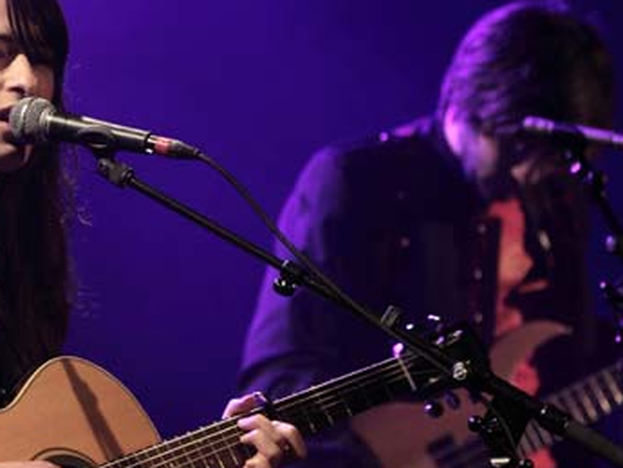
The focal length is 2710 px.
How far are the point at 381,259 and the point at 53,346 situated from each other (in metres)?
2.72

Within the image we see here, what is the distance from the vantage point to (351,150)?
8892 mm

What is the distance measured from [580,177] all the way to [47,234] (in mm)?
1403

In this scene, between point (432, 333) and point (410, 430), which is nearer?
point (432, 333)

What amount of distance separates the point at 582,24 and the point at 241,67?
49.9 inches

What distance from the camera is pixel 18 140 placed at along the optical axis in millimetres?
5188

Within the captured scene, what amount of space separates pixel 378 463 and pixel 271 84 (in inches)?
68.2

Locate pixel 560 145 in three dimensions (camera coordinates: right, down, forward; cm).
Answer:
(65, -23, 706)

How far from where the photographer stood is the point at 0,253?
6171mm

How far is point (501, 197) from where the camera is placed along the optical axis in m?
9.00

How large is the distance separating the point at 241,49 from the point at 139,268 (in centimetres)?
87

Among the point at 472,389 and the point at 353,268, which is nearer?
the point at 472,389

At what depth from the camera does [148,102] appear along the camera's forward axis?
9287 mm

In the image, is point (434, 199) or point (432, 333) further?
point (434, 199)

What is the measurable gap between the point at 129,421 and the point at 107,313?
11.1 feet

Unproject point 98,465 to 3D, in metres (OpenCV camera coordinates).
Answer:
(-0.44, 0.48, 5.63)

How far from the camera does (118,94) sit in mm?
9215

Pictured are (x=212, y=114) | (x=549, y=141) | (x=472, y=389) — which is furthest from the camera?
(x=212, y=114)

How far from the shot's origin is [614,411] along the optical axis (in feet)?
31.8

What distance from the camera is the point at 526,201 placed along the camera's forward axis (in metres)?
9.07

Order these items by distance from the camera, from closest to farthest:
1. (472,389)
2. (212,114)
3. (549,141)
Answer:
(472,389), (549,141), (212,114)

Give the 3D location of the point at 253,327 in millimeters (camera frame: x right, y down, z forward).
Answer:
(-183, 297, 8581)

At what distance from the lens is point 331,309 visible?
28.0 feet
